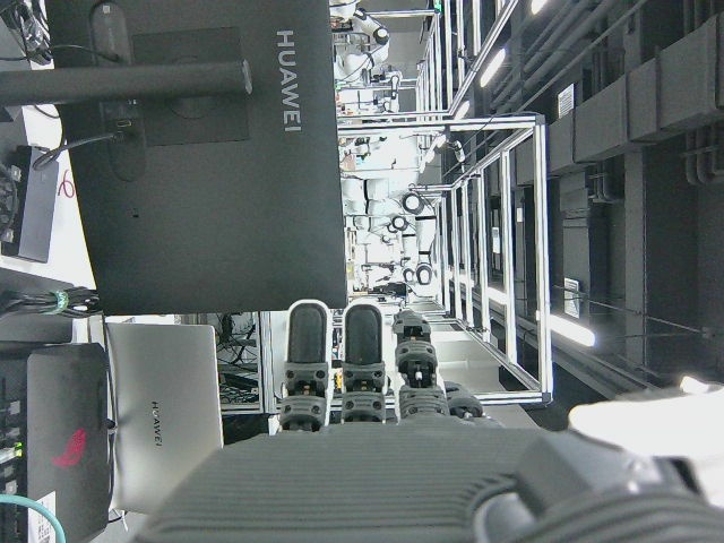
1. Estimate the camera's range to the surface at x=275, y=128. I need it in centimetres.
62.4
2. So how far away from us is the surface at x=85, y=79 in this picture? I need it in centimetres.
51.9
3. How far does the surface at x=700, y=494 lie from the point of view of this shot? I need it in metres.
0.071
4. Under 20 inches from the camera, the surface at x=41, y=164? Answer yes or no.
no
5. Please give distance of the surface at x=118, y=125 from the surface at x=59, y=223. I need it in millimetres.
206
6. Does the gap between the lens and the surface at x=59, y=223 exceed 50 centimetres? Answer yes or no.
yes
